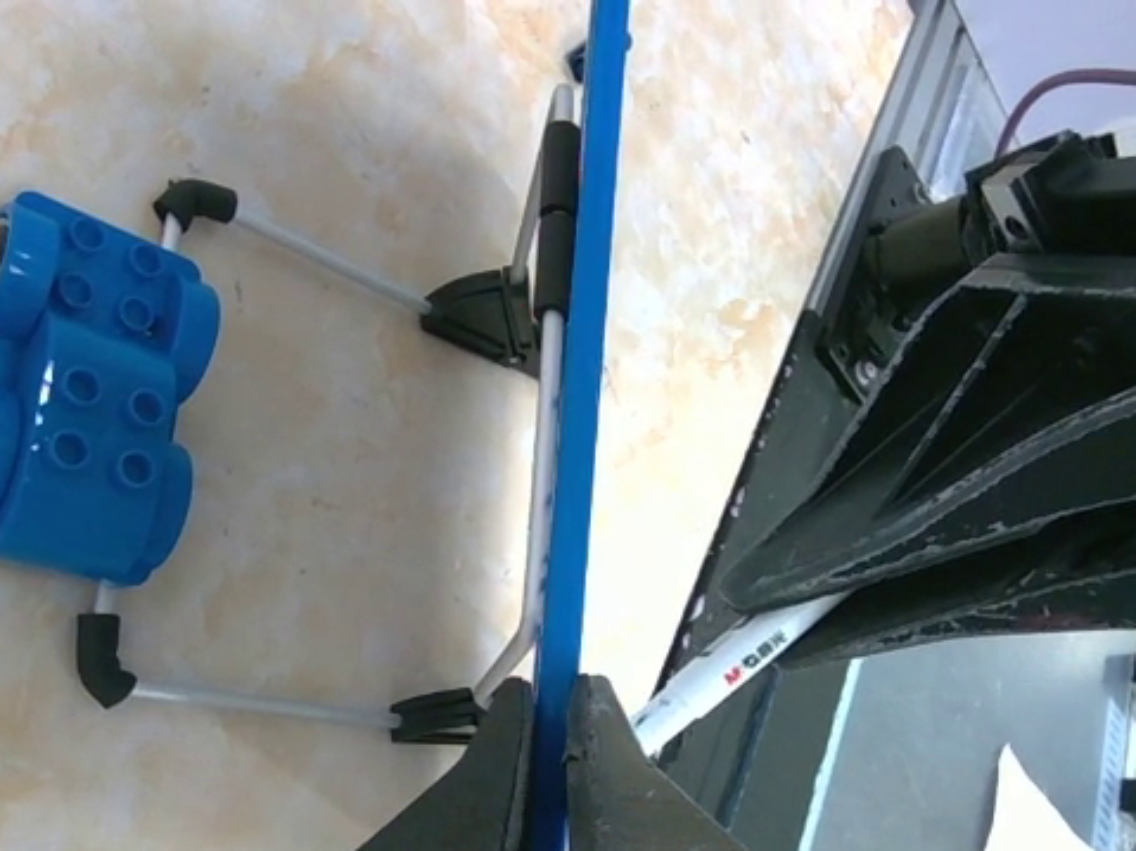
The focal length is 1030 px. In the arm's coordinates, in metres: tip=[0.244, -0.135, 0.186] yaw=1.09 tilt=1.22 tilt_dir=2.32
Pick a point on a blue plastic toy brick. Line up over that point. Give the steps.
Blue plastic toy brick: at (60, 461)
Where the gripper would land: (121, 742)
Error right in the picture: about -0.035 m
Error up in the picture: about 0.062 m
Picture right, in the arm's axes = (cos(yaw), sin(yaw)) = (cos(1.09), sin(1.09)) = (0.462, 0.887)
Picture up, in the arm's axes = (-sin(yaw), cos(yaw)) = (-0.887, 0.462)
Move = error right * picture right + error up * picture up = -0.035 * (0.462, 0.887) + 0.062 * (-0.887, 0.462) = (-0.071, -0.002) m
Target = tip + move = (0.244, -0.135) + (-0.071, -0.002) = (0.173, -0.137) m
Length of the move = sqrt((-0.071)^2 + (-0.002)^2) = 0.071 m
Lined up before the move (within 0.02 m)? 0.071 >= 0.02, so no
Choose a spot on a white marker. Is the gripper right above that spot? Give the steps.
White marker: at (764, 634)
Where the gripper would land: (121, 742)
Error right in the picture: about 0.065 m
Error up in the picture: about 0.018 m
Picture right, in the arm's axes = (cos(yaw), sin(yaw)) = (cos(1.09), sin(1.09)) = (0.462, 0.887)
Picture up, in the arm's axes = (-sin(yaw), cos(yaw)) = (-0.887, 0.462)
Move = error right * picture right + error up * picture up = 0.065 * (0.462, 0.887) + 0.018 * (-0.887, 0.462) = (0.014, 0.066) m
Target = tip + move = (0.244, -0.135) + (0.014, 0.066) = (0.258, -0.069) m
Length of the move = sqrt(0.014^2 + 0.066^2) = 0.067 m
Lined up (within 0.02 m)? 0.067 >= 0.02, so no
